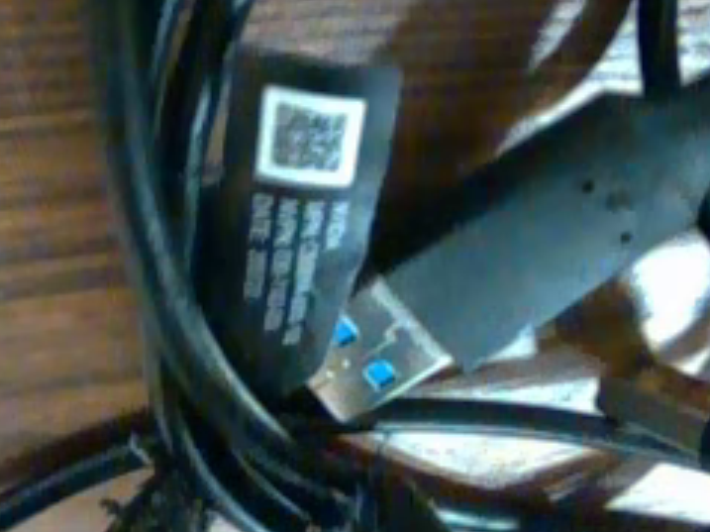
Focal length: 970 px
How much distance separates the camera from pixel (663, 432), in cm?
10.4 centimetres
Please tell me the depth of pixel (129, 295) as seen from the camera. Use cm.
8.9 centimetres
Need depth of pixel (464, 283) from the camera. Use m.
0.091 metres
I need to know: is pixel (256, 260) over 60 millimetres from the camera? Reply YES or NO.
YES
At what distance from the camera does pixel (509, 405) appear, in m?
0.107 metres
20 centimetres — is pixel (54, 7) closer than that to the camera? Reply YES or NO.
YES
